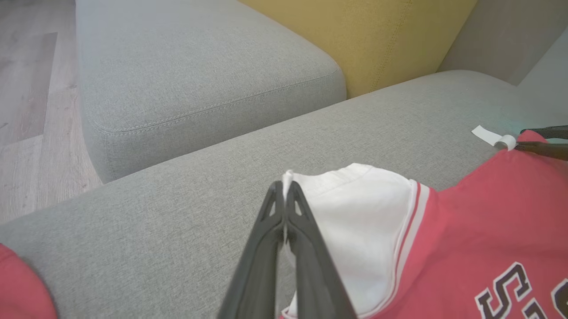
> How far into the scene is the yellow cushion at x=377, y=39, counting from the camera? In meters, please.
The depth is 0.482 meters.
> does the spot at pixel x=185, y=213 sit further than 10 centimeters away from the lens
Yes.
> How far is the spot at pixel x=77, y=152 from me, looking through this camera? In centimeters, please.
Approximately 71.4 centimeters.
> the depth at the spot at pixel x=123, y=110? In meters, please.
That's 0.338 meters.
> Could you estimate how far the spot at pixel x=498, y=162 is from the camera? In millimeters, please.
I'd say 250 millimeters.
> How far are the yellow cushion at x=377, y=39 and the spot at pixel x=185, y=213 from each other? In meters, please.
It comes to 0.532 meters.
